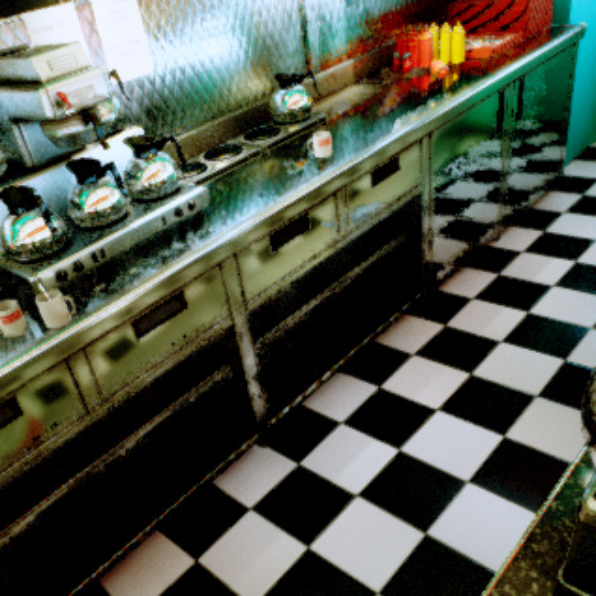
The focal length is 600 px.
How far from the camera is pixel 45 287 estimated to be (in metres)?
2.02

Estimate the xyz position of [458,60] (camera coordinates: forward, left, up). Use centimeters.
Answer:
(408, -98, 148)

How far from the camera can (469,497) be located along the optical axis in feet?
8.31

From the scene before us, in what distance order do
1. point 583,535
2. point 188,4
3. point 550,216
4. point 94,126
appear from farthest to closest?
point 550,216, point 188,4, point 94,126, point 583,535

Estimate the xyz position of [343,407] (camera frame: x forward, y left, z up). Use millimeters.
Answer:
(3109, -222, -578)

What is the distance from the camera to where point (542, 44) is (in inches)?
164

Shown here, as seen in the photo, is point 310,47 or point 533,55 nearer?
point 310,47

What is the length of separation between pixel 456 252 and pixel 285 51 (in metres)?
1.59

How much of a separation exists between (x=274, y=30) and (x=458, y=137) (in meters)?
1.19

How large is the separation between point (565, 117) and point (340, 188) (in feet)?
8.79

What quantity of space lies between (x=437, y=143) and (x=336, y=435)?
167 centimetres

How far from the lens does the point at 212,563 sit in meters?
2.37

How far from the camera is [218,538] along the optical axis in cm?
247

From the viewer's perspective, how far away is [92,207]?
2.19m

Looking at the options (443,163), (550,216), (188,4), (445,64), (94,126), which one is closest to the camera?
(94,126)

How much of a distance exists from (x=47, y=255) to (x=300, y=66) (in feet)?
7.26

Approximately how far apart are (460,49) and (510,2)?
0.56 meters

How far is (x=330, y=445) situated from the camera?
2886mm

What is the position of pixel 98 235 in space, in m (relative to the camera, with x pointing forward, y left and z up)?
(2.20, 0.76, 0.23)

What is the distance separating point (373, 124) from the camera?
3.26m

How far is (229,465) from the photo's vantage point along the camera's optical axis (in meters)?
2.71

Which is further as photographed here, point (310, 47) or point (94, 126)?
point (310, 47)

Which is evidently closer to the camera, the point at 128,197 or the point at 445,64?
the point at 128,197
